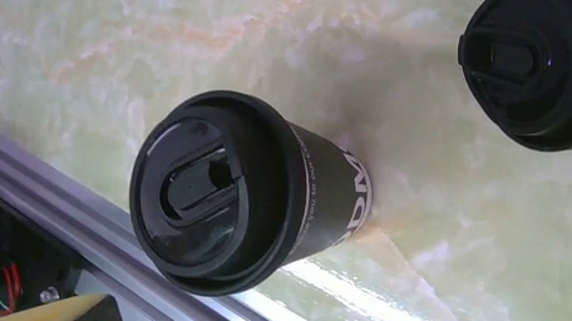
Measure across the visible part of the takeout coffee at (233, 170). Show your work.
Real size ≈ 8.4 cm
Edges: (195, 97), (283, 265)
Size in the image = √((283 − 195)² + (265 − 97)²) = 190 px
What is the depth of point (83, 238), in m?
0.397
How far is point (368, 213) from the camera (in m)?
0.298
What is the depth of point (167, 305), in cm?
35.4
